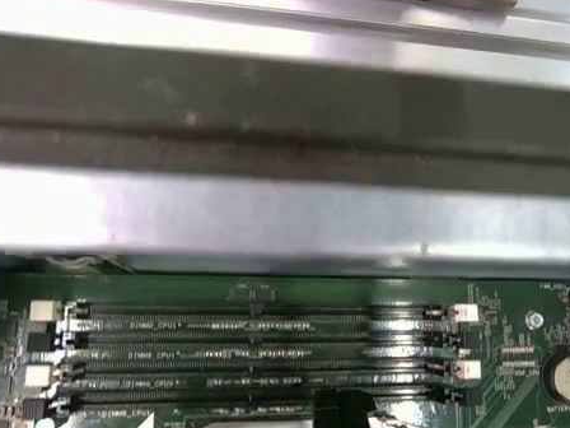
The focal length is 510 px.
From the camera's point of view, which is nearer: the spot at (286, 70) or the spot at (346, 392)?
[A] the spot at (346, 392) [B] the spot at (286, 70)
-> B
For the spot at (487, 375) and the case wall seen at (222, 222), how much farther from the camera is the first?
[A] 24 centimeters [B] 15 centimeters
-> B
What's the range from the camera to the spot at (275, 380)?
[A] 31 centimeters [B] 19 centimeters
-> B
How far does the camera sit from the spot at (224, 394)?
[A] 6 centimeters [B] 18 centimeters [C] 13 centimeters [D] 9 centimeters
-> B
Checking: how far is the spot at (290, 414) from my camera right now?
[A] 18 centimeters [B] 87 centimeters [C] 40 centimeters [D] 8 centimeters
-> A
